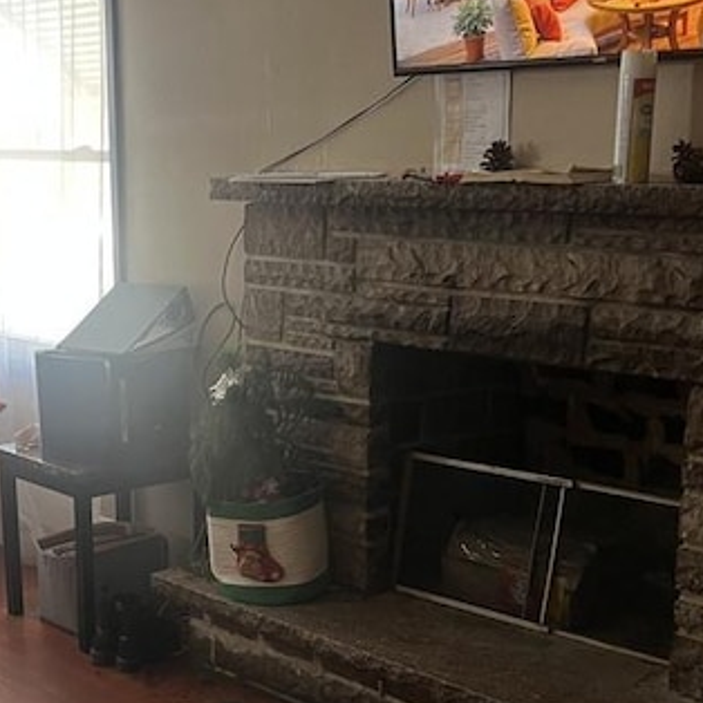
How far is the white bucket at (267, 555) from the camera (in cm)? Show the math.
Edges: (206, 548), (329, 548)
Actual size ≈ 32.1 cm
Size in the image = 329 - 206 = 123 px
Focal length ≈ 1460 px
Distance = focal length × actual size / size in the image = 1460 × 32.1 / 123 = 381.0 cm
